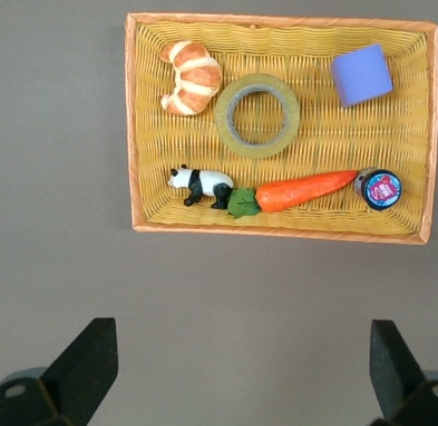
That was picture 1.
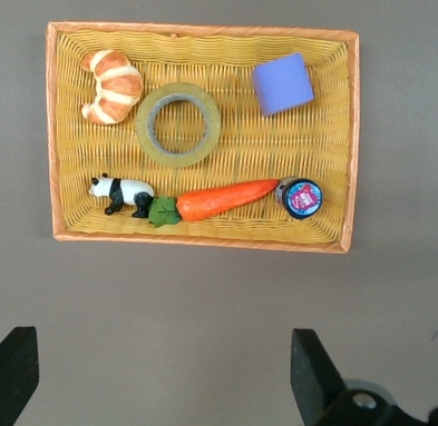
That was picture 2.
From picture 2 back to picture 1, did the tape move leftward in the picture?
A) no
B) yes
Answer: A
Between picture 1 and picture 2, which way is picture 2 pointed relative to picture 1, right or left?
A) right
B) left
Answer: A
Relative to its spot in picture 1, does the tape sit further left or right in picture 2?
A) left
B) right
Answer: A
